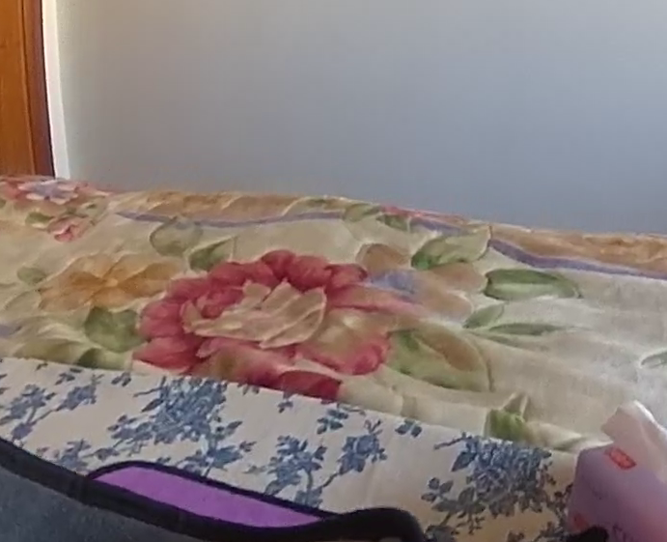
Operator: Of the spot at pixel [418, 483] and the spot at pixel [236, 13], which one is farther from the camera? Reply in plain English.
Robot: Looks like the spot at pixel [236, 13].
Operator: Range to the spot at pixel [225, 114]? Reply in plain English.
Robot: Roughly 184 centimeters from the viewpoint.
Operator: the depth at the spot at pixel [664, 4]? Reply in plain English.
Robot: About 134 centimeters from the camera.
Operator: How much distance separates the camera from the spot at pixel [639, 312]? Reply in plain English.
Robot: Approximately 66 centimeters.
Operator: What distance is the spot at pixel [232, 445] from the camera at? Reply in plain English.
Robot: The camera is 47 centimeters from the spot at pixel [232, 445].
